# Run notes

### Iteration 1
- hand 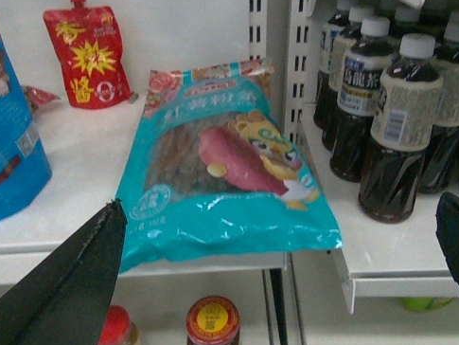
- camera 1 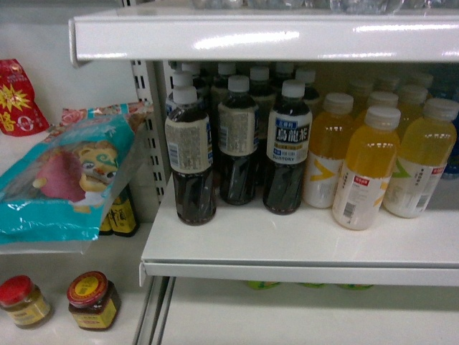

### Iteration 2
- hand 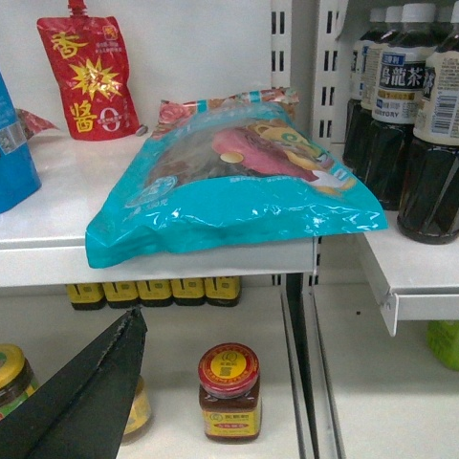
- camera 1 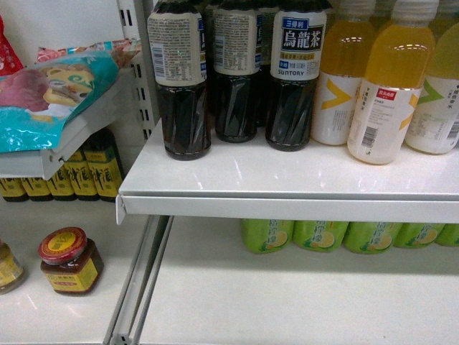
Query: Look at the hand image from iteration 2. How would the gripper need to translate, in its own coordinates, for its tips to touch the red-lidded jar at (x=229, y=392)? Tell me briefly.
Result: About 1.8 inches to the left, 11.4 inches down and 7.9 inches forward.
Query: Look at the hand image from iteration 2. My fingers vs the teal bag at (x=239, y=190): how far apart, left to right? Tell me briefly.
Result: My estimate is 1.0 inches to the left.
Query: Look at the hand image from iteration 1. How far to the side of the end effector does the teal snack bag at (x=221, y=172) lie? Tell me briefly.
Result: Something like 1.1 inches to the left.
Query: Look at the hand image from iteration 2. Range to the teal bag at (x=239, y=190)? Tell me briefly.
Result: Looks like 10.7 inches.
